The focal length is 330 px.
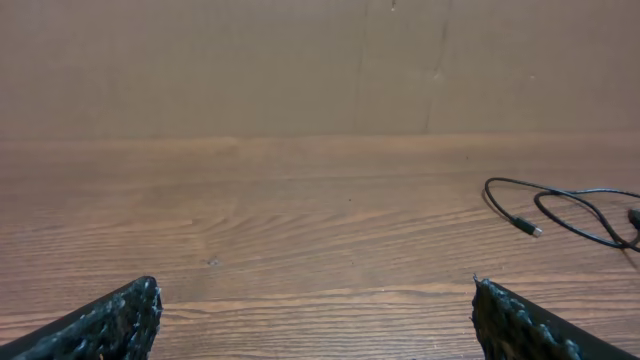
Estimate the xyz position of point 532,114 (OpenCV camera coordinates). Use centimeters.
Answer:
(43.4, -13.5, 66.2)

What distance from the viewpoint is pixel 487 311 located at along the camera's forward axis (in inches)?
3.48

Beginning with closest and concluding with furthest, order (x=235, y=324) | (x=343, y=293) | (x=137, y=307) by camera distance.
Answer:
(x=137, y=307) → (x=235, y=324) → (x=343, y=293)

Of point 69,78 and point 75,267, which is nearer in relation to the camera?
point 75,267

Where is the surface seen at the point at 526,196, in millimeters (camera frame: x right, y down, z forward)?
(291, 23, 457)

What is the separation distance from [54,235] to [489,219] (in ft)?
1.681

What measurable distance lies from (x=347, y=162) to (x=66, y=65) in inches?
18.85

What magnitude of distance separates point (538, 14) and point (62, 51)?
80.0cm

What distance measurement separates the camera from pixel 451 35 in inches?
22.42

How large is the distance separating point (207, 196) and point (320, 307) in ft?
0.751

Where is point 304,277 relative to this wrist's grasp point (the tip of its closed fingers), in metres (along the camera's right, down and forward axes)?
(-0.015, 0.062, 0.224)

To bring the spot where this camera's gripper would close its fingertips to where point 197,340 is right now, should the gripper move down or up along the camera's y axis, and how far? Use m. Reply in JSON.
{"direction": "down", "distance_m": 0.094}

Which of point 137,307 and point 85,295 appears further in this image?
point 85,295

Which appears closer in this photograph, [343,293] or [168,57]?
[343,293]

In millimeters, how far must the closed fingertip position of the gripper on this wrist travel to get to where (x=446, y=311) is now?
240

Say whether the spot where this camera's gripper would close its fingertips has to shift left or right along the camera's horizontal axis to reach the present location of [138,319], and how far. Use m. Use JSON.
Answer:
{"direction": "left", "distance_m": 0.047}

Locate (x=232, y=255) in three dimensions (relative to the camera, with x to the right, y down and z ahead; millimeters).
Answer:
(-93, 79, 341)

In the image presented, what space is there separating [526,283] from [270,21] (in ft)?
1.654

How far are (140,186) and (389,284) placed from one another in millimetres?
357

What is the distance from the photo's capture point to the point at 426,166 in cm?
52.6

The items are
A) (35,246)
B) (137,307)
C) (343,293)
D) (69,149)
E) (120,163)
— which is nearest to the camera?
(137,307)

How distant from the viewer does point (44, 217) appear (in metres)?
0.384

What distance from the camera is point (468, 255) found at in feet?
1.153

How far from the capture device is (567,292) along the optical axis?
31.2 centimetres

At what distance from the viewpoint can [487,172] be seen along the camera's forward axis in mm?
515

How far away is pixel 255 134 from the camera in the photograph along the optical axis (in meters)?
0.613

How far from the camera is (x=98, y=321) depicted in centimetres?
6.9
